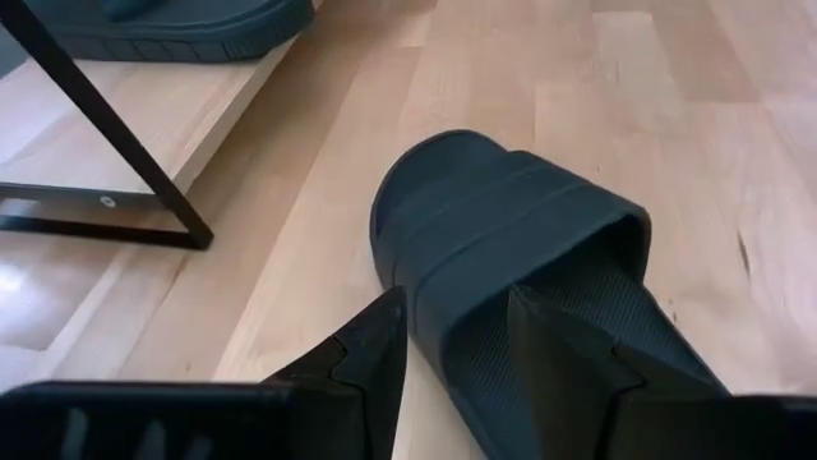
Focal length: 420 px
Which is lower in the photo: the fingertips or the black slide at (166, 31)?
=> the fingertips
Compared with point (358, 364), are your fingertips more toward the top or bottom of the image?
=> top
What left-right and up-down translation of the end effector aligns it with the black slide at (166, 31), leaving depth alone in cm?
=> 17.1 centimeters left, then 8.9 centimeters up
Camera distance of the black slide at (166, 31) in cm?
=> 26.7 centimeters
